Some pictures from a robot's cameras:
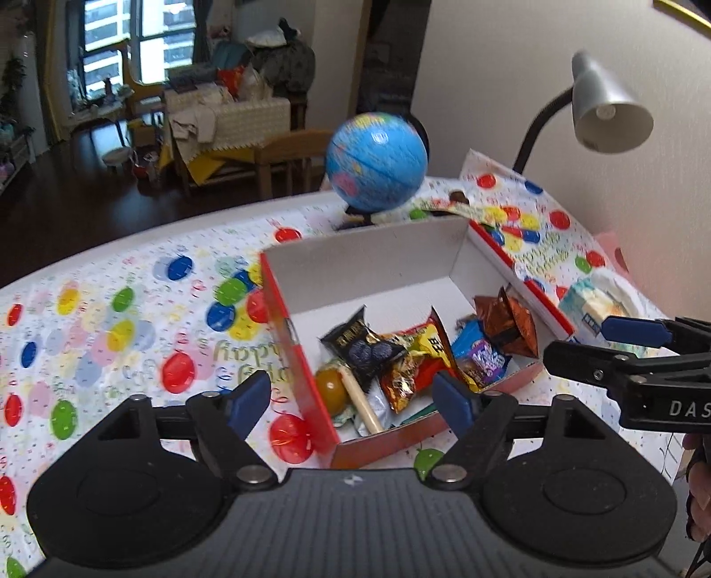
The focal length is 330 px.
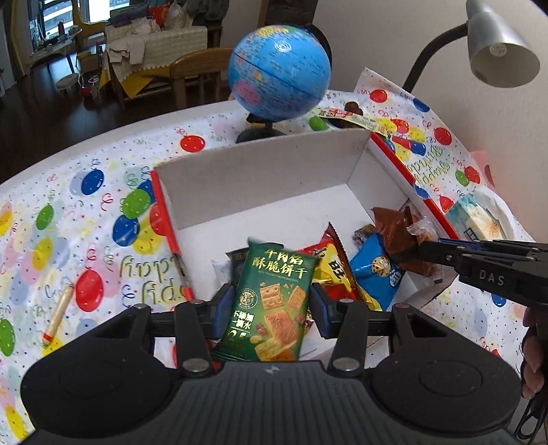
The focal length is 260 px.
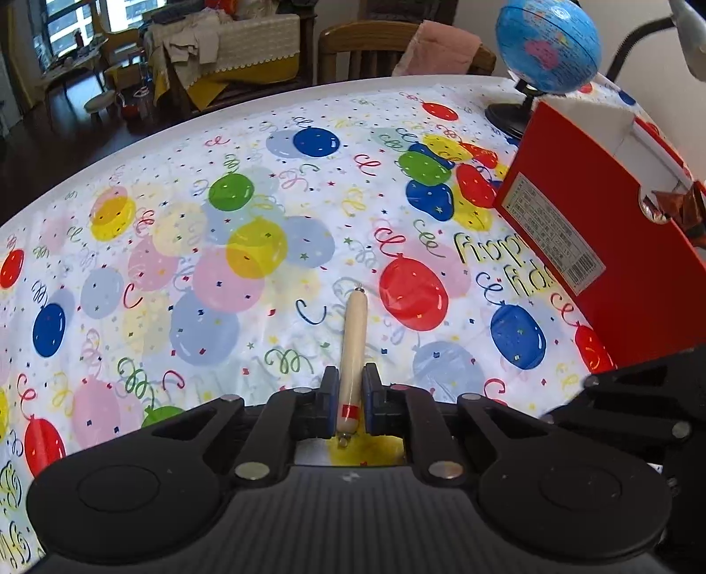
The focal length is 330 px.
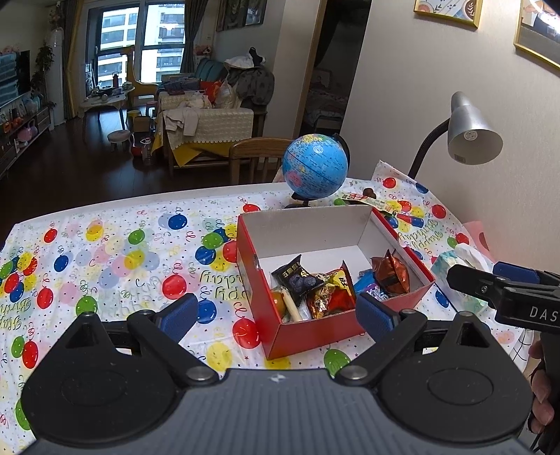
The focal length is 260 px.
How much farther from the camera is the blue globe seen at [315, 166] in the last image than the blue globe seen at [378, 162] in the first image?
0.11 m
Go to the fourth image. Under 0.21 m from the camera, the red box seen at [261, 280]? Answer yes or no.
no
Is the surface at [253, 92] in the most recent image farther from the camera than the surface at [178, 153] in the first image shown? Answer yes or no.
yes
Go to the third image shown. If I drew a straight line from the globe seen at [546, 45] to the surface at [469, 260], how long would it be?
roughly 0.27 m
